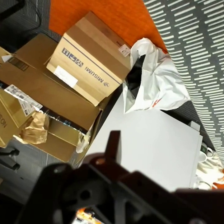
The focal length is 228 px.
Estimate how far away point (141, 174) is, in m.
0.097
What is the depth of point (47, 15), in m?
1.072
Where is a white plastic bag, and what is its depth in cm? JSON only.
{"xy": [157, 81], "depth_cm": 95.4}
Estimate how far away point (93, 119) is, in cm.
104.3
